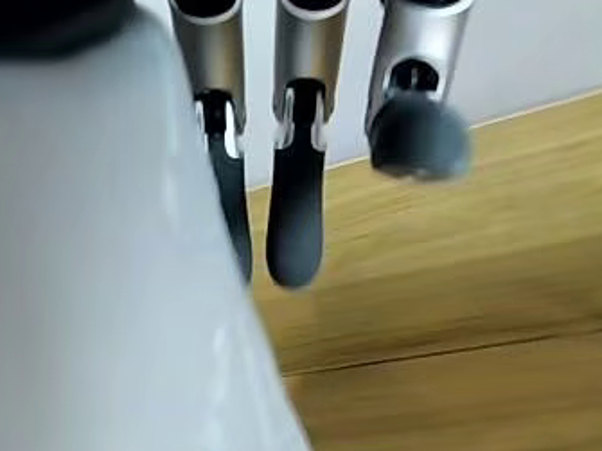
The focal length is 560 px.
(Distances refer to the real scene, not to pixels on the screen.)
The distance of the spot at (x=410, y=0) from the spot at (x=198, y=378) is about 8.5 cm.
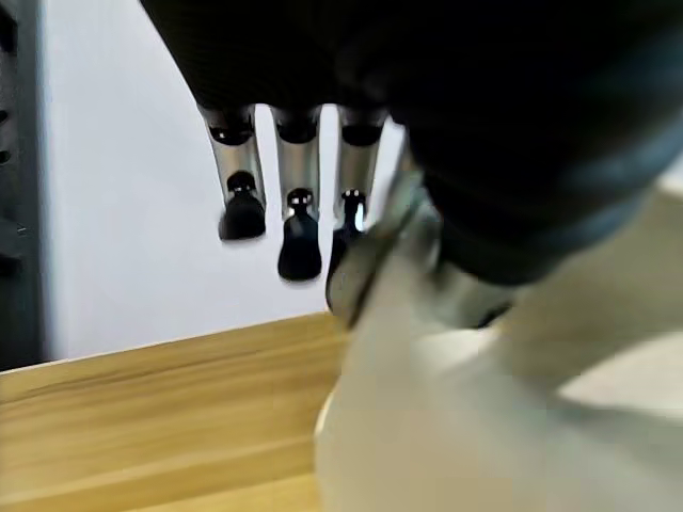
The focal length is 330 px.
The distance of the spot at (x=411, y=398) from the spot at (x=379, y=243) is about 3.7 cm.
